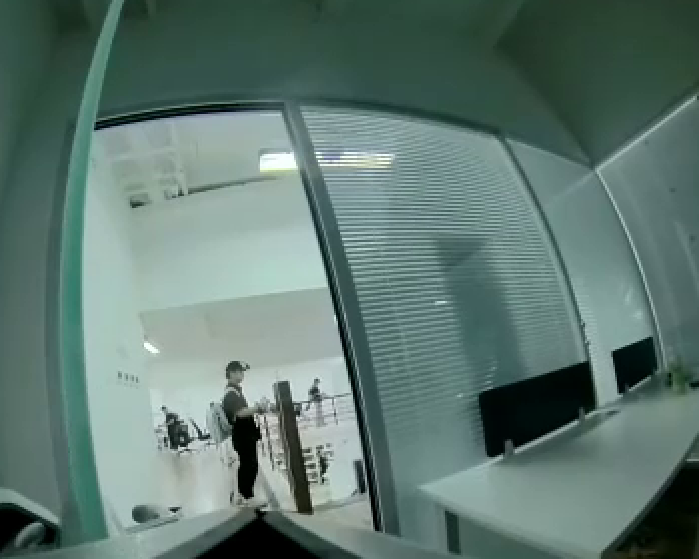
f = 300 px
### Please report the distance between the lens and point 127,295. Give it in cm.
Maybe 194.9 cm.

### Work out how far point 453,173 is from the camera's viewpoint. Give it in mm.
It's roughly 1380 mm from the lens.

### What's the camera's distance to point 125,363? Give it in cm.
164.7 cm or so.

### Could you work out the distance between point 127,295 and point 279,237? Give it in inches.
That's roughly 56.3 in.

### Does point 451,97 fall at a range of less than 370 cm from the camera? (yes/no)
Yes.

